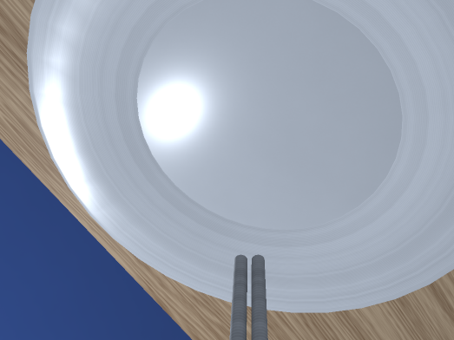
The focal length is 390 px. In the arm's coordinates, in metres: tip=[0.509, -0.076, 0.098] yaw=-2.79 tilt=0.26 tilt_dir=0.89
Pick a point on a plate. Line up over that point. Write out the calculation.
Plate: at (286, 84)
Where the gripper would land: (303, 79)
Error right in the image ≈ -0.009 m
Error up in the image ≈ -0.003 m
Image right, in the arm's axes = (cos(yaw), sin(yaw)) = (cos(-2.79), sin(-2.79)) = (-0.939, -0.344)
Image up, in the arm's axes = (-sin(yaw), cos(yaw)) = (0.344, -0.939)
Move = error right * image right + error up * image up = -0.009 * (-0.939, -0.344) + (-0.003) * (0.344, -0.939) = (0.007, 0.006) m
New position = tip + move = (0.509, -0.076) + (0.007, 0.006) = (0.516, -0.070) m
Length of the move = sqrt(0.007^2 + 0.006^2) = 0.009 m
Lined up before moving (within 0.02 m)? 0.009 < 0.02, so yes
